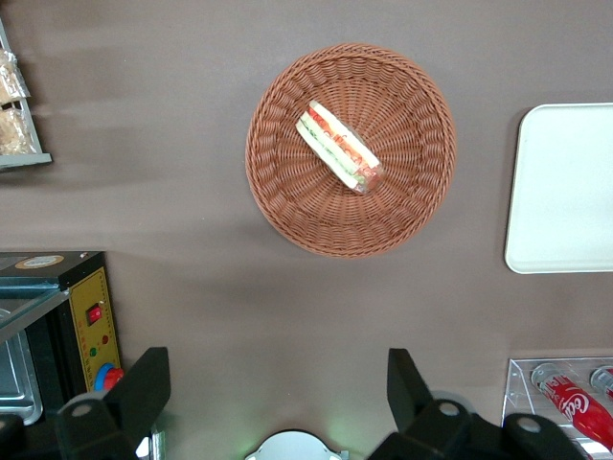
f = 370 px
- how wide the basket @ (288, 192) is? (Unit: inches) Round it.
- about 11 in
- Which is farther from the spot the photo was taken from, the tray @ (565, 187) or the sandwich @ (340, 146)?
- the tray
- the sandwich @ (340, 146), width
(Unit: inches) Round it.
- about 2 in
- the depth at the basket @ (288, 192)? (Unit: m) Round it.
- about 0.57 m
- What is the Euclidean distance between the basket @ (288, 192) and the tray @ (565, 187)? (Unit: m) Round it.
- about 0.44 m
